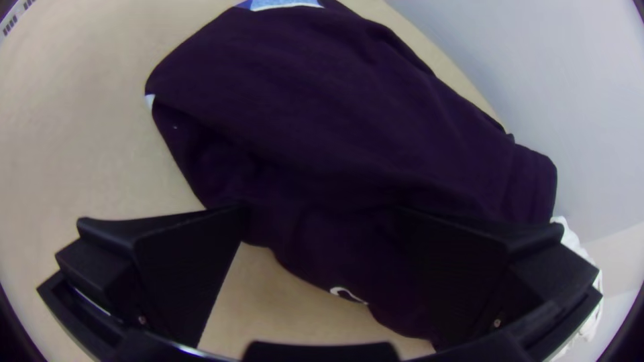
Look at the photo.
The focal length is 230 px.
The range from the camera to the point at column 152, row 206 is 112 millimetres.
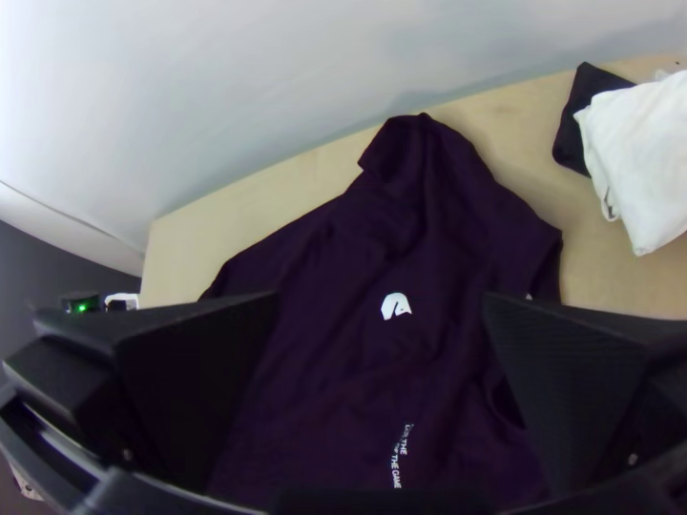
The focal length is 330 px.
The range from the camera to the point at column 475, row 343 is 285 millimetres.
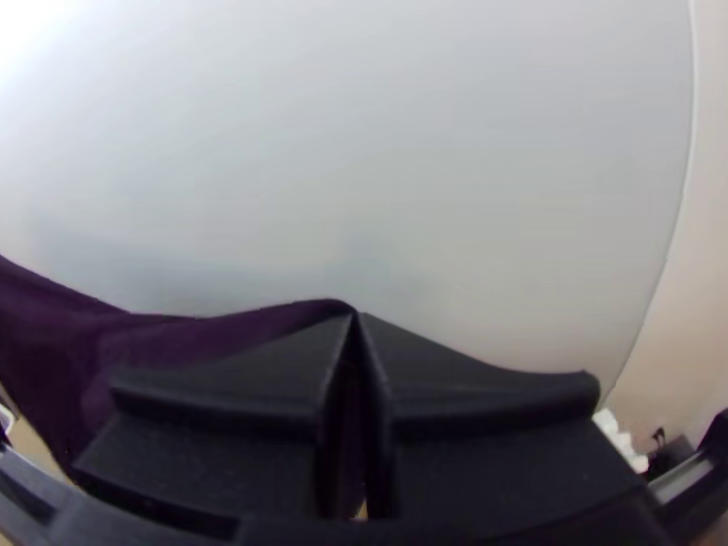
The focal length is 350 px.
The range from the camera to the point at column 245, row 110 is 409 millimetres.
